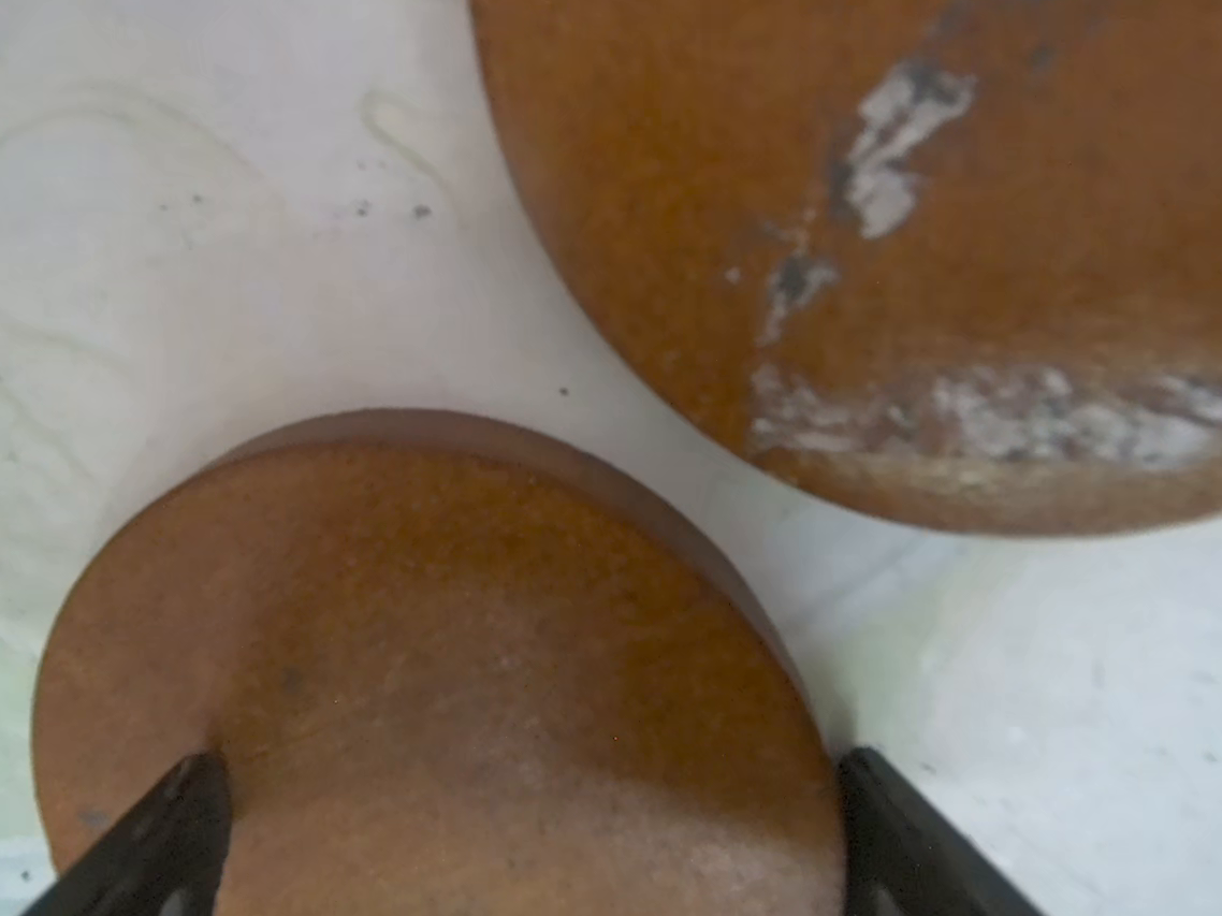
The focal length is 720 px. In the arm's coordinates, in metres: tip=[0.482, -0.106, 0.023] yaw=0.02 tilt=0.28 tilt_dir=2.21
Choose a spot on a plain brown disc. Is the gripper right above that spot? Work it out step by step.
Plain brown disc: at (441, 713)
Where the gripper would land: (526, 804)
Gap right in the picture ≈ -0.010 m
Gap up in the picture ≈ 0.015 m
Picture right, in the arm's axes = (cos(yaw), sin(yaw)) = (cos(0.02), sin(0.02)) = (1.000, 0.020)
Picture up, in the arm's axes = (-sin(yaw), cos(yaw)) = (-0.020, 1.000)
Move = gap right × picture right + gap up × picture up = -0.010 × (1.000, 0.020) + 0.015 × (-0.020, 1.000) = (-0.010, 0.015) m
Target = tip + move = (0.482, -0.106) + (-0.010, 0.015) = (0.472, -0.091) m
Length of the move = √((-0.010)² + 0.015²) = 0.018 m
Lined up (within 0.02 m)? 0.018 < 0.02, so yes
